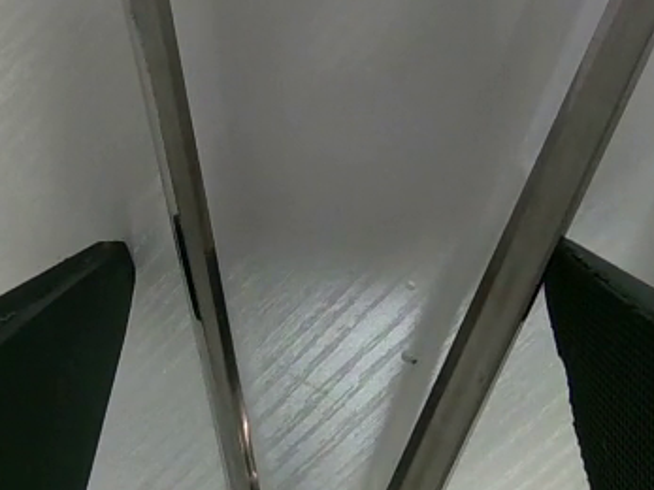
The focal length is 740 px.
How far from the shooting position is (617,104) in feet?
0.475

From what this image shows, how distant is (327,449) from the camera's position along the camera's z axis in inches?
6.89

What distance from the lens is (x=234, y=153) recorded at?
0.147 m

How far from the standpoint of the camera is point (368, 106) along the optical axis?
0.144m

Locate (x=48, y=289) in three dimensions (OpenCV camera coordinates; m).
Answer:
(-0.044, 0.007, 0.117)

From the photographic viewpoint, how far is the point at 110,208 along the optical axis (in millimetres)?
150

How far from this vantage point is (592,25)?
139 millimetres

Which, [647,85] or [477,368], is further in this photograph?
[477,368]

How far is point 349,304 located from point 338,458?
0.131ft

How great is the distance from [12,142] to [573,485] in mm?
149

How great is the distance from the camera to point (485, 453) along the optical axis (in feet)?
0.582

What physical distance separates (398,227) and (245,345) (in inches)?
1.67

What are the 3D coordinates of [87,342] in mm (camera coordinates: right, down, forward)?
(-41, 16, 128)

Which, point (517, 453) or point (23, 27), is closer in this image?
point (23, 27)

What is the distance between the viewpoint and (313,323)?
162 millimetres

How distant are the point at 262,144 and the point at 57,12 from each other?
4.6cm

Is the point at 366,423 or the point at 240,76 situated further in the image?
the point at 366,423

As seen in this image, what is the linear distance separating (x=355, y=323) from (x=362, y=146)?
4.0 centimetres

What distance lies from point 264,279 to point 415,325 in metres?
0.034

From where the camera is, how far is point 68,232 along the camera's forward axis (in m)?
0.152

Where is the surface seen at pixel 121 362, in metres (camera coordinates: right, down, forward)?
(-0.045, 0.025, 0.164)
